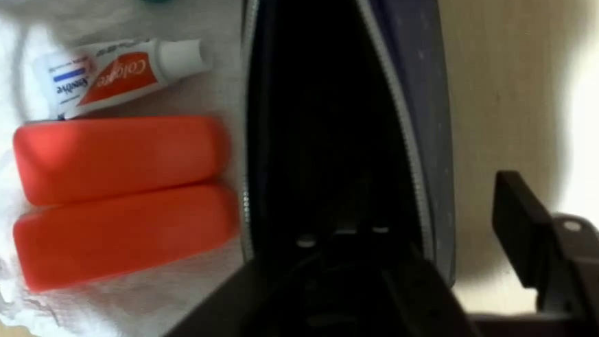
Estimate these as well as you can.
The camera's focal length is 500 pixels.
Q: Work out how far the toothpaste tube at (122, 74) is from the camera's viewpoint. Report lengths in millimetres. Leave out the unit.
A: 249
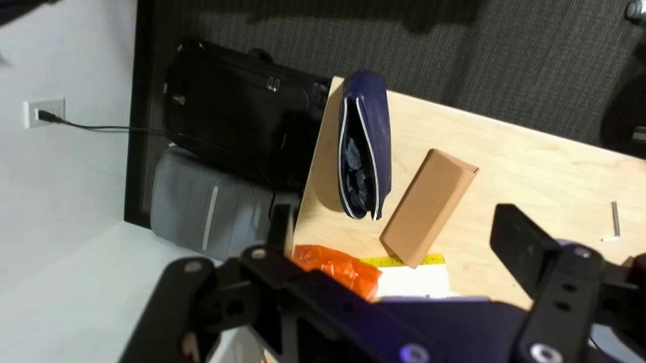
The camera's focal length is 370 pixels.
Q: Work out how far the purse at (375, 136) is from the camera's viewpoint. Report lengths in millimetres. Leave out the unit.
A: 435
